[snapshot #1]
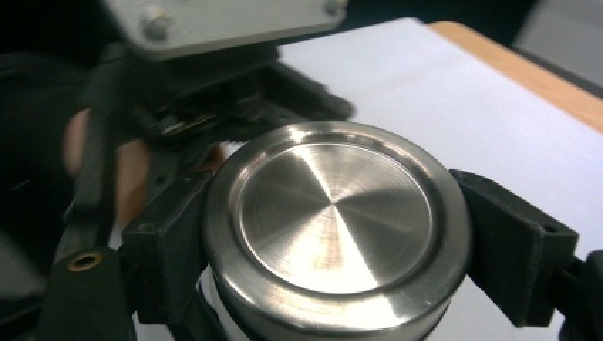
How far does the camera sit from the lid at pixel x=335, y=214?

Looks like 78mm.

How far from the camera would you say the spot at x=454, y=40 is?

512mm.

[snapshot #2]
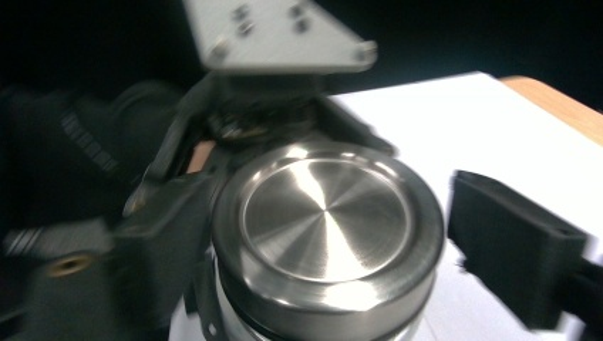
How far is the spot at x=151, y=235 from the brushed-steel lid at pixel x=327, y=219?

Best guess: 43mm.

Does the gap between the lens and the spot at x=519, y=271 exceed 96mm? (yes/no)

no

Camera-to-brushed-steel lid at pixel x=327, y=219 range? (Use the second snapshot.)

83mm from the camera.

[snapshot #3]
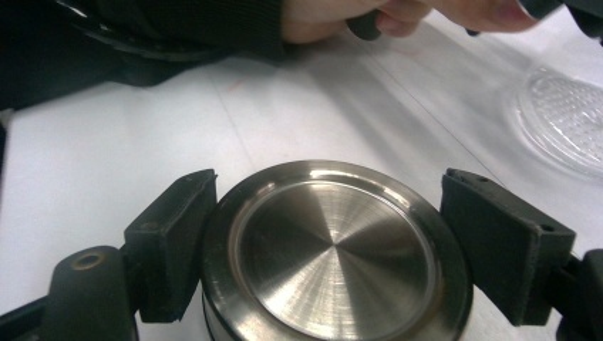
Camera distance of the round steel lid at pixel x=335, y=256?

Estimated at 77mm.

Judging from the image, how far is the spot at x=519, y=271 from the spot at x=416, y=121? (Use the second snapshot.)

I'd say 402mm.

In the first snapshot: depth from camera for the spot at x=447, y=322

About 212mm.

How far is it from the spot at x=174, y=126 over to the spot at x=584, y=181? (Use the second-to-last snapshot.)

That's roughly 416mm.

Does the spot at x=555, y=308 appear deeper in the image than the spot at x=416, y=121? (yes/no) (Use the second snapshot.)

no

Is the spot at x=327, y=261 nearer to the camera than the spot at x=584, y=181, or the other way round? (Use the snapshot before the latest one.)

I'd say the spot at x=327, y=261.

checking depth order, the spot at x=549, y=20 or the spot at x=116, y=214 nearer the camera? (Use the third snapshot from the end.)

Should be the spot at x=116, y=214.

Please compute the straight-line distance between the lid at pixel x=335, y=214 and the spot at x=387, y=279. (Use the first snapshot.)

Close to 20mm.

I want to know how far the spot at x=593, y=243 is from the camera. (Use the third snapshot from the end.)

Roughly 253mm from the viewpoint.

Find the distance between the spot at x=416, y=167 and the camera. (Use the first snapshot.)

It's about 87mm away.

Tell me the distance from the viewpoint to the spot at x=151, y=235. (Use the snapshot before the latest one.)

Roughly 61mm from the viewpoint.

